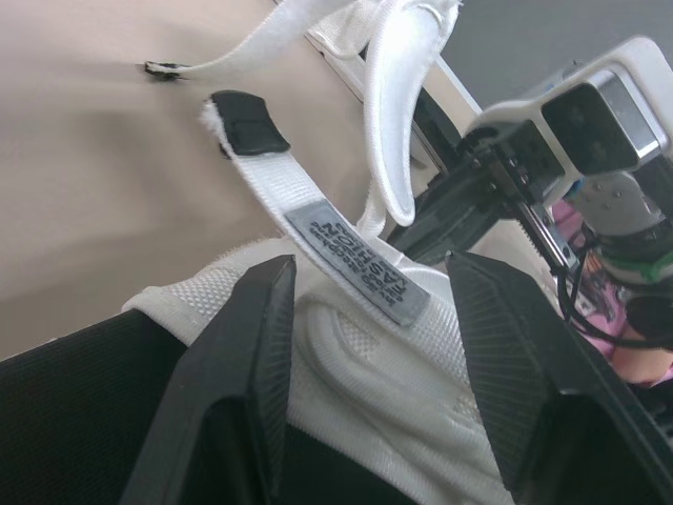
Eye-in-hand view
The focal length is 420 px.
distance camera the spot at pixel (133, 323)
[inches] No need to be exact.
~3 inches
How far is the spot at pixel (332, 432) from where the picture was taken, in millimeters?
~100 millimeters
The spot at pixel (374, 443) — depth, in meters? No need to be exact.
~0.10 meters
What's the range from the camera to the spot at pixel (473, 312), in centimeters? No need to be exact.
~8 centimeters
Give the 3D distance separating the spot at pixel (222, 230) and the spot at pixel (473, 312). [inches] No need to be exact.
~4 inches
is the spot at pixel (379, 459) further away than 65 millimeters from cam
Yes
